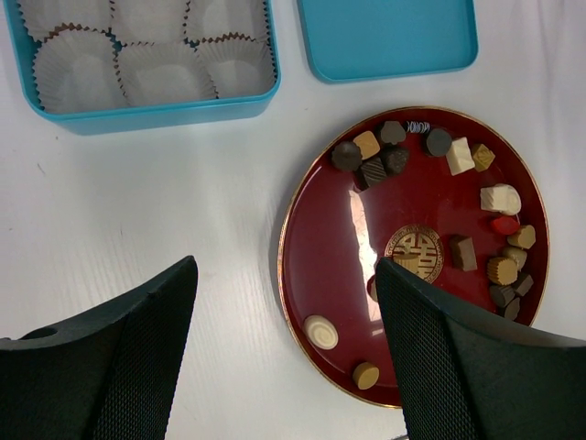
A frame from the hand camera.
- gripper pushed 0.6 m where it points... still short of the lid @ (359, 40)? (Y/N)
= N.
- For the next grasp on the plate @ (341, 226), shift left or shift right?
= right
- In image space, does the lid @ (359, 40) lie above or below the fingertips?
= Above.
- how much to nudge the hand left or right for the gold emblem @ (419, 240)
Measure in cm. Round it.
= 14 to the right
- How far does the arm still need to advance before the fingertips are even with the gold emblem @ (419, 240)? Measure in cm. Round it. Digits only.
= 14
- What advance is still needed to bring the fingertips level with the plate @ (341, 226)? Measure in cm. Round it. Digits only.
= 14
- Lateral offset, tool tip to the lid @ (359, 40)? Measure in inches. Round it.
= 3 to the right
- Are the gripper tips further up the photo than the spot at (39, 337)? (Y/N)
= Y.
